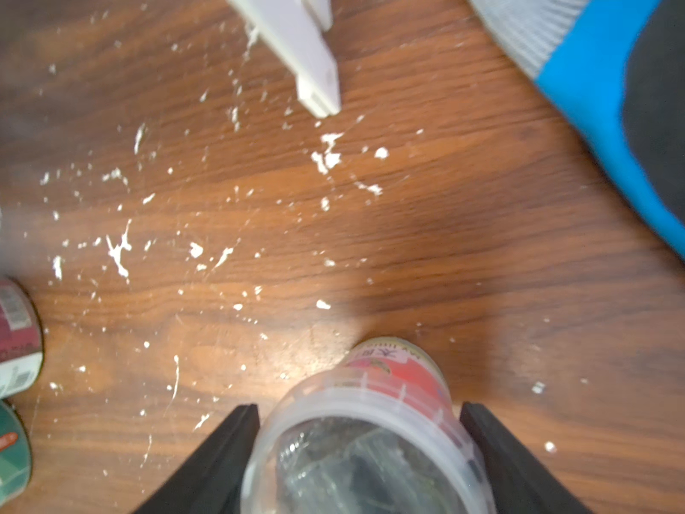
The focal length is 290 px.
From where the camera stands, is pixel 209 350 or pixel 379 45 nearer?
pixel 379 45

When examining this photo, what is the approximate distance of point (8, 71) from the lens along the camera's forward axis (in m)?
0.207

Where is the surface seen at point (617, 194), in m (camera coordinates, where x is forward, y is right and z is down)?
(0.110, 0.108, -0.023)

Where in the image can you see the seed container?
(368, 445)

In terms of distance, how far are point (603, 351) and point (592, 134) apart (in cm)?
8.0

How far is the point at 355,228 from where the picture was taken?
0.464 ft

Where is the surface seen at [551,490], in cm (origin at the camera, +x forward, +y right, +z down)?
(5.9, 4.4, 4.6)

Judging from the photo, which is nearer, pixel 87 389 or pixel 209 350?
pixel 209 350

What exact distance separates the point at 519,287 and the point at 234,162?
0.152 m

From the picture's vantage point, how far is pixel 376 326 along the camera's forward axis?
0.142 m

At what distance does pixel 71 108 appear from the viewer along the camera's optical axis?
7.54 inches

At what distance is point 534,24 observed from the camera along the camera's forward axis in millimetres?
108

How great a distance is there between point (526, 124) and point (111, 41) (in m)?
0.234

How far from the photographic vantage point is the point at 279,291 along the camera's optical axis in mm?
157

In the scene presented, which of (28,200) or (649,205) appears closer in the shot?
(649,205)

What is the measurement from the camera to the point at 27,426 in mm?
233

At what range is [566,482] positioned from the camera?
122mm

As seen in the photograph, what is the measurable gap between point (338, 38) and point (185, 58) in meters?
0.089
